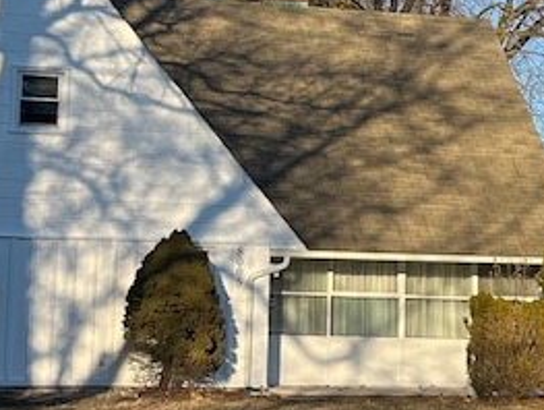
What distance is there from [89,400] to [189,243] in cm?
245

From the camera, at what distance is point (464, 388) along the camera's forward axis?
63.5 feet

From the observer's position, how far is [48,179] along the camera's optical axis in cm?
1774

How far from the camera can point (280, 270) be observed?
18082mm

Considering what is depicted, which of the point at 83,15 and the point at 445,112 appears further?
the point at 445,112

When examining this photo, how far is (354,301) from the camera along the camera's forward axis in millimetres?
19251

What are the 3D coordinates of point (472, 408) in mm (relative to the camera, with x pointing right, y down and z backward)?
(2563, 2595, -16398)

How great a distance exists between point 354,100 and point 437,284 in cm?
367

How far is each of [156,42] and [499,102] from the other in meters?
6.03

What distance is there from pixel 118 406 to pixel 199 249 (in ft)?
9.39

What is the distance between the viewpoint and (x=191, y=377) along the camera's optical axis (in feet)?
56.8

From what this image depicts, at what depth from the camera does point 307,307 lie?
62.9 feet

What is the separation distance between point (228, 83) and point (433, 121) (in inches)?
137

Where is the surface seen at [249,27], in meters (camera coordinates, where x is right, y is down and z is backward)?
(-0.40, -3.12, -22.32)

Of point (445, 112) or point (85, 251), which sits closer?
point (85, 251)

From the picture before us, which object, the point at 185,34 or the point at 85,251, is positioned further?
the point at 185,34

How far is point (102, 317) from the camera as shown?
17.8m

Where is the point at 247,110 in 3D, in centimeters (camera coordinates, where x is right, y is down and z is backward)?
(-40, -152, -2050)

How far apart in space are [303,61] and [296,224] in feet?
13.9

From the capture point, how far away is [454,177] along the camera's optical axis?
20.2 meters

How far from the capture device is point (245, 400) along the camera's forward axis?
16600 mm
